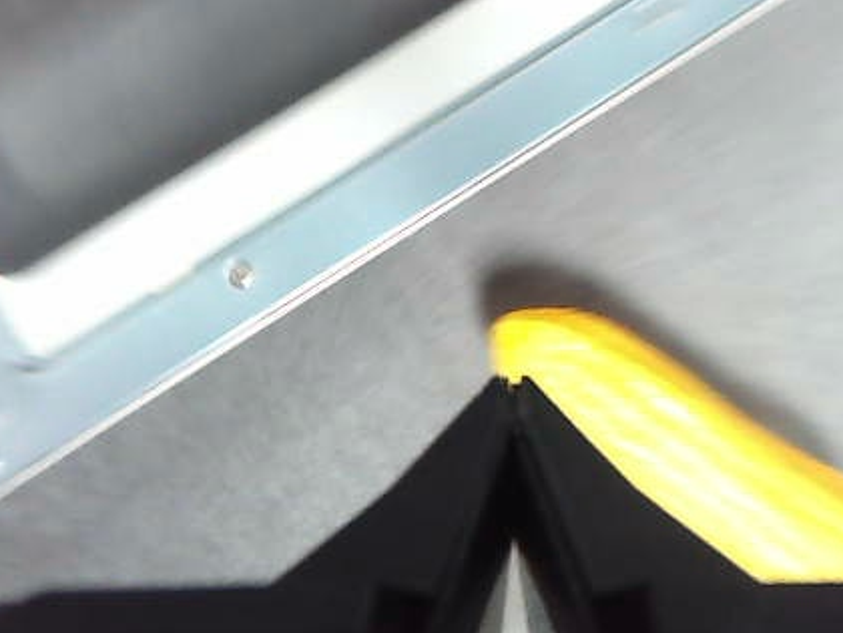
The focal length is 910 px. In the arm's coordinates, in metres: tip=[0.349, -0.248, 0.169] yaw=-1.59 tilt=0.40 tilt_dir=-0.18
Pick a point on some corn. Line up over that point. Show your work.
Corn: pixel (697, 443)
Spot straight below the gripper: (480, 338)
Gap right in the image: about 0.056 m
Gap up in the image: about -0.025 m
Image right, in the arm's axes = (cos(yaw), sin(yaw)) = (cos(-1.59), sin(-1.59)) = (-0.019, -1.000)
Image up, in the arm's axes = (-sin(yaw), cos(yaw)) = (1.000, -0.019)
Move = gap right * image right + gap up * image up = 0.056 * (-0.019, -1.000) + (-0.025) * (1.000, -0.019) = (-0.026, -0.056) m
Target = tip + move = (0.349, -0.248) + (-0.026, -0.056) = (0.323, -0.304) m
Length of the move = sqrt((-0.026)^2 + (-0.056)^2) = 0.062 m
Lined up already (within 0.02 m)? 0.062 >= 0.02, so no
